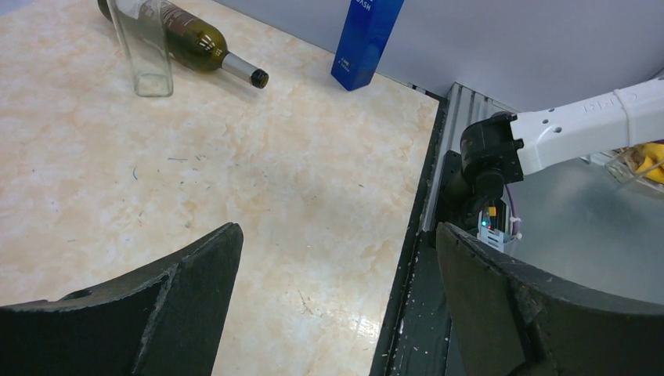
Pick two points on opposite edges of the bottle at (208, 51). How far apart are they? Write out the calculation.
Real size ≈ 6.9 cm
Endpoints: (198, 70), (220, 32)
Size in pixels = √((220 - 198)² + (70 - 32)²) = 44 px
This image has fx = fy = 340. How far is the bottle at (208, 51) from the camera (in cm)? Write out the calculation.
Distance = focal length · real size / size in pixels = 340 · 6.9 / 44 = 53.3 cm
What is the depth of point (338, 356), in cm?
37.3
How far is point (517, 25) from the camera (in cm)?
60.5
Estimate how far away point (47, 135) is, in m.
0.43
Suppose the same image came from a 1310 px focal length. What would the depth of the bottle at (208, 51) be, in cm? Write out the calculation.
Distance = focal length · real size / size in pixels = 1310 · 6.9 / 44 = 205.4 cm
